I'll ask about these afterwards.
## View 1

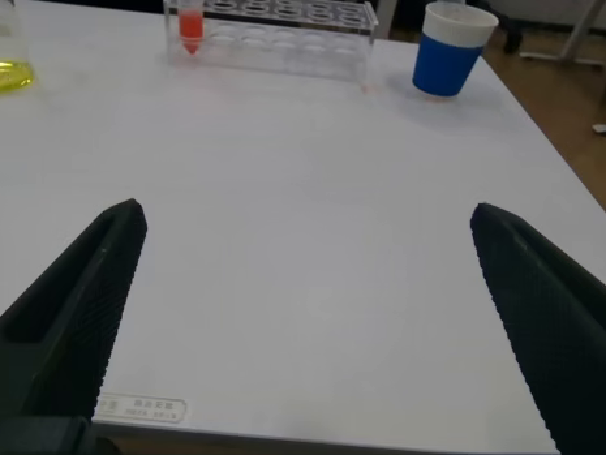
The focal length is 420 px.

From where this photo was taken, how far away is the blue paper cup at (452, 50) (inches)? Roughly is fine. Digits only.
18
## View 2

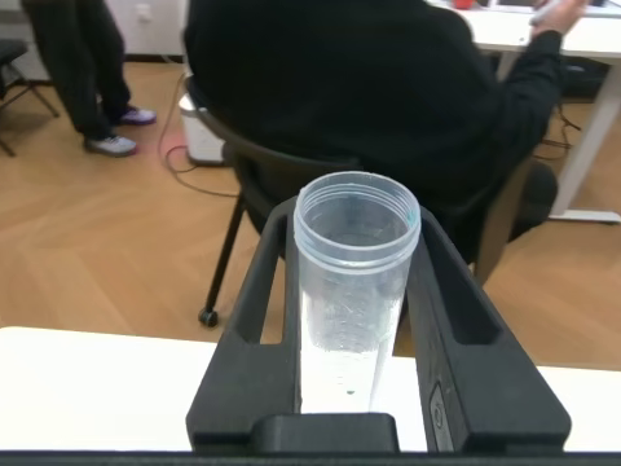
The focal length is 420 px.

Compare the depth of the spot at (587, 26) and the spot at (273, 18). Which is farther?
spot at (587, 26)
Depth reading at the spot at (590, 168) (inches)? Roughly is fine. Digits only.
79
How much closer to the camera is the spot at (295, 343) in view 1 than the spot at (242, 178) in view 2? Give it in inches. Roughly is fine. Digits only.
28
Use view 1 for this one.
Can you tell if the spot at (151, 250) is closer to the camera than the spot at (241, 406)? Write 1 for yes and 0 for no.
0
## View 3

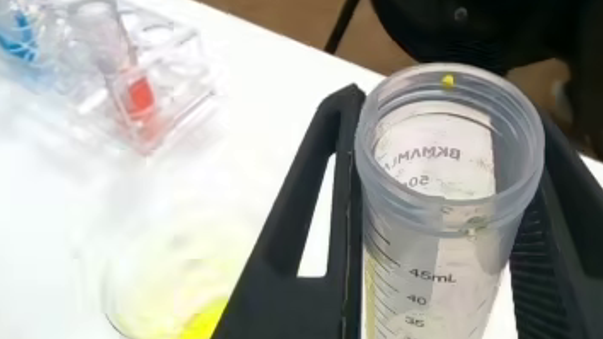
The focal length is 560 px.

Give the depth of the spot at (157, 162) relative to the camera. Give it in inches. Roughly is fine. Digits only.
18
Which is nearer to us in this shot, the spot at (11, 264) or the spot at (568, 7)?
spot at (11, 264)
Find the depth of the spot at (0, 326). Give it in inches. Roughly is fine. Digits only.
15
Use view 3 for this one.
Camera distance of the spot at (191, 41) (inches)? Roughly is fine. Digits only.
21
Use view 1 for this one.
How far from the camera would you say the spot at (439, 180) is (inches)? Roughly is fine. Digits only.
16
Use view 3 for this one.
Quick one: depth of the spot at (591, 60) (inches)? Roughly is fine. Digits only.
30
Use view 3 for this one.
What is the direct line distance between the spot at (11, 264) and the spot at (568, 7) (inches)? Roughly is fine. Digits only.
28
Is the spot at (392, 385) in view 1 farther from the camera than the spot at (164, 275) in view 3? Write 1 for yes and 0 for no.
0
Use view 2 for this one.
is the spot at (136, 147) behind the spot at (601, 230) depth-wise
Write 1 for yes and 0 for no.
1
